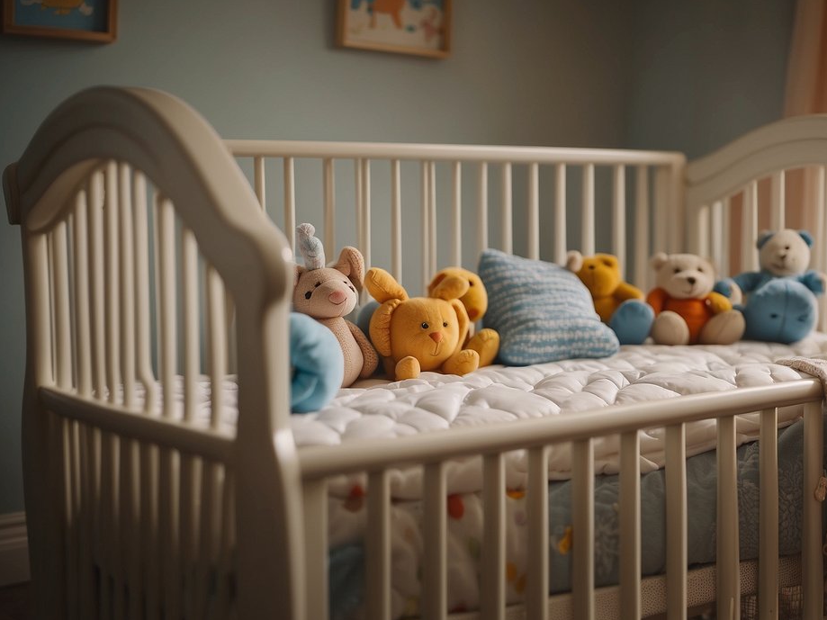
Q: Say which is nearer to the lens: the white mattress cover or the blue plush toy seen at (777, 265).
A: white mattress cover
Q: How long is the stuffed animal with ears seen at (333, 300) (m)? Digits only.
A: 0.32
Q: Judging from the image, how far is the stuffed animal with ears seen at (333, 300) from the white mattress cover seen at (558, 399) (m)? Digits only.
A: 0.53
